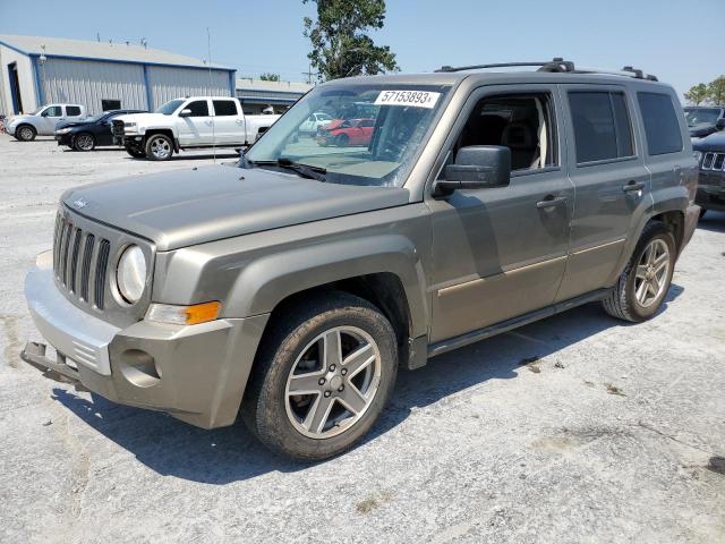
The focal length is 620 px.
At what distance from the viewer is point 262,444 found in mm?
3258

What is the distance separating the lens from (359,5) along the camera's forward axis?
50.5 m

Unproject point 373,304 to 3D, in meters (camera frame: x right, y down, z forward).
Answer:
(0.06, 0.17, 3.23)

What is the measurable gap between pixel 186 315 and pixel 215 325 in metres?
0.13

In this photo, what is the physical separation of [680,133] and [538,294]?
2316 mm

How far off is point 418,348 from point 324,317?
0.71 m

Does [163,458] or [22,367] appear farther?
[22,367]

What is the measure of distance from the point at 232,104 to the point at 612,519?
2049 cm

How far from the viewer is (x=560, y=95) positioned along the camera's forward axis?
4051 mm

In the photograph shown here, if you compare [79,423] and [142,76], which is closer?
[79,423]

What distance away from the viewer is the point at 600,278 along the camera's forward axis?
15.0ft

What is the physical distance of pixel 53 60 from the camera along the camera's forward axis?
128ft

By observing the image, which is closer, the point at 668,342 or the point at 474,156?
the point at 474,156

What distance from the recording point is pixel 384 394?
3.28m

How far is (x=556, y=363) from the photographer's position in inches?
171

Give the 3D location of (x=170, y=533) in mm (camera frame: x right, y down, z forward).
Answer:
(-798, 1086, 2574)

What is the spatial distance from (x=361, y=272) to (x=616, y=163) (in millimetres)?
2453

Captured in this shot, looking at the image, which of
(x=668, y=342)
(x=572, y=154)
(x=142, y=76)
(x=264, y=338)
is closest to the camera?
(x=264, y=338)

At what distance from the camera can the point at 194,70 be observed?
4475cm

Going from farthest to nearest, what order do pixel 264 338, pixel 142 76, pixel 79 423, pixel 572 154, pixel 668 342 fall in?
pixel 142 76 → pixel 668 342 → pixel 572 154 → pixel 79 423 → pixel 264 338

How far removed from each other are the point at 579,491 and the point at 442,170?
173 cm

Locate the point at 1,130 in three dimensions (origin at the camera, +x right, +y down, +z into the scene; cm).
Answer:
(-2187, -855, 3753)

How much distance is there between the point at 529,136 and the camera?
4191mm
